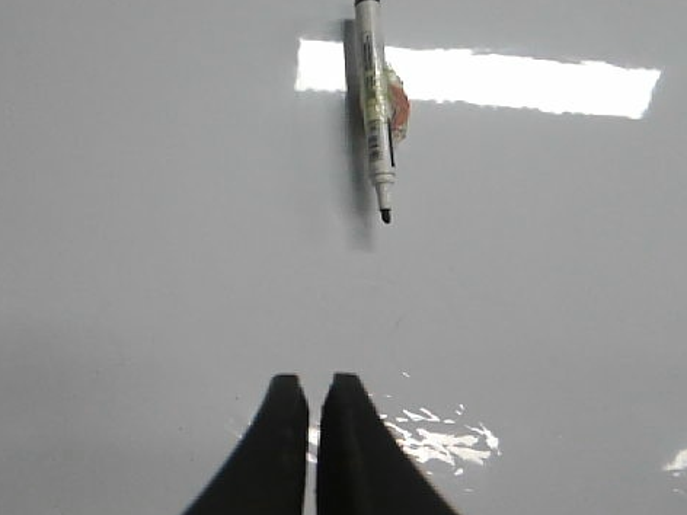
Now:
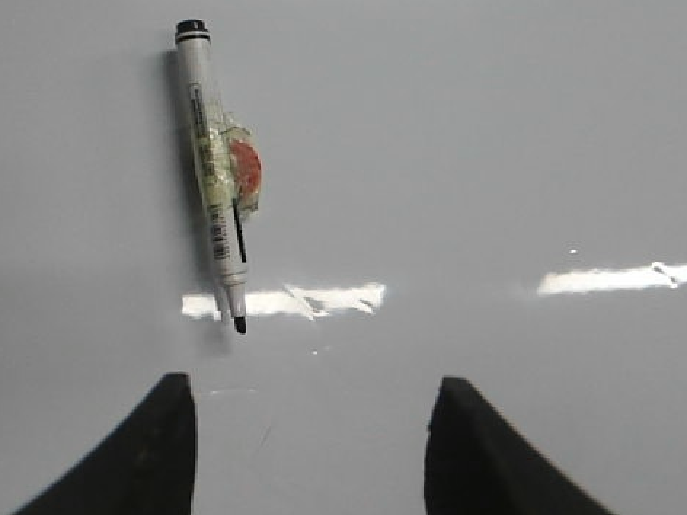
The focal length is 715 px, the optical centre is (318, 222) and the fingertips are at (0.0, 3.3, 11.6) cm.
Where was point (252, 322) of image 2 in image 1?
[394, 216]
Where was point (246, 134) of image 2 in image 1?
[400, 82]
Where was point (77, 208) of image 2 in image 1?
[266, 121]
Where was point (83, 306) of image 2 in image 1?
[262, 192]
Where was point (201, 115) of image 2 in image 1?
[370, 54]
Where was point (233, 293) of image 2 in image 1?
[382, 189]
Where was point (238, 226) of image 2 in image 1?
[390, 140]
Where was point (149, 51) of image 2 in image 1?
[331, 16]
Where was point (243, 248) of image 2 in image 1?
[393, 158]
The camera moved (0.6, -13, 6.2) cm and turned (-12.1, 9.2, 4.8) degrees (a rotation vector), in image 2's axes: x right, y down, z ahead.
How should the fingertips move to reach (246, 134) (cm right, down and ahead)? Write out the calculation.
Match in image 1: (400, 82)
Lens distortion: small
With the camera's turn undone = (400, 82) rotated by (12.1, -9.2, -4.8) degrees = (267, -85)
Shift in y = -85 - 134 = -219 px
Pixels from centre = -85 - 222 = -307 px
Depth = (focal length × move down - pixels from centre × move ahead) / shift = (715 × (-13) - (-307) × 6.2) / (-219) = (-9295 - (-1903.4)) / (-219) = -7391.6 / (-219) = 33.8 cm
Right of the camera = (x - centre x) × depth / focal length = (246 - 318) × 33.8 / 715 = -3.4 cm
Down from the camera = (y - centre y) × depth / focal length = (134 - 222) × 33.8 / 715 = -4.2 cm
From the fingertips = (right, down, depth) - fingertips = (-3.4, -4.2, 33.8) - (0.0, 3.3, 11.6) = (-3.4, -7.5, 22.2) cm
Between the fingers? no
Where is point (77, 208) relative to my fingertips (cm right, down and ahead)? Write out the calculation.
Match in image 1: (266, 121)
Lens distortion: small
With the camera's turn undone = (266, 121) rotated by (12.1, -9.2, -4.8) degrees = (126, -35)
Shift in y = -35 - 208 = -243 px
Pixels from centre = -35 - 222 = -257 px
Depth = (focal length × move down - pixels from centre × move ahead) / shift = (715 × (-13) - (-257) × 6.2) / (-243) = (-9295 - (-1593.4)) / (-243) = -7701.6 / (-243) = 31.7 cm
Right of the camera = (x - centre x) × depth / focal length = (77 - 318) × 31.7 / 715 = -10.7 cm
Down from the camera = (y - centre y) × depth / focal length = (208 - 222) × 31.7 / 715 = -0.6 cm
From the fingertips = (right, down, depth) - fingertips = (-10.7, -0.6, 31.7) - (0.0, 3.3, 11.6) = (-10.7, -3.9, 20.1) cm
Between the fingers? no
